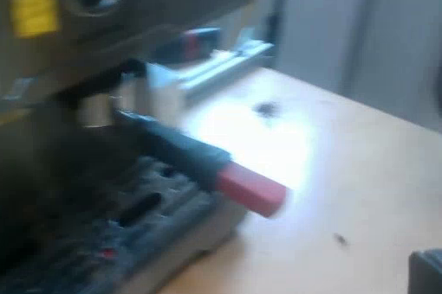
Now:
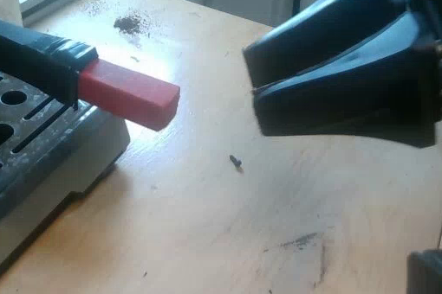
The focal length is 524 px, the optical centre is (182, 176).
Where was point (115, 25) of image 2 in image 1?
[255, 110]
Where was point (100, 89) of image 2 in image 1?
[230, 185]
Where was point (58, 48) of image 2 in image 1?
[202, 156]
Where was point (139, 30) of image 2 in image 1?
[274, 115]
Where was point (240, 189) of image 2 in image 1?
[341, 265]
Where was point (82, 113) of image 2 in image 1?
hidden
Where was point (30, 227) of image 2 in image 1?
[168, 273]
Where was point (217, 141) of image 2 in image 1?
[327, 219]
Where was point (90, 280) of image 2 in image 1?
out of view
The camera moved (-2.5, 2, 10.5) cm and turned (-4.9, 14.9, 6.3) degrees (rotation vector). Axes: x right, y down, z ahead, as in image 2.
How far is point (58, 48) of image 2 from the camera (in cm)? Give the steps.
Match in image 1: (202, 156)
Lens distortion: small
With the camera's turn undone = (202, 156) rotated by (4.9, -14.9, -6.3) degrees = (59, 115)
Parallax in y = 115 - 48 = 67 px
Pixels from centre = 115 - 176 = -61 px
Depth = (focal length * move down - pixels from centre * move ahead) / parallax = (524 * 2 - (-61) * 10.5) / 67 = (1048 - (-640.5)) / 67 = 1688.5 / 67 = 25.2 cm
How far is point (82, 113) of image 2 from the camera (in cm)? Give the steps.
Match in image 1: hidden, so can't triangulate
Estimated depth ≈ 38.4 cm
